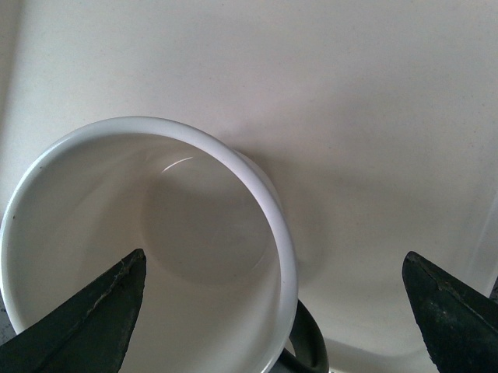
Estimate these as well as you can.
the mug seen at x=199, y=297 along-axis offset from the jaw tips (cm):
4
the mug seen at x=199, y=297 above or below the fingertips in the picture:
below
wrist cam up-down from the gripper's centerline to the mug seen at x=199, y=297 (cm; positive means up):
-6
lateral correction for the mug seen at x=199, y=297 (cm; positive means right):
-3
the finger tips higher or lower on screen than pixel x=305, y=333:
higher
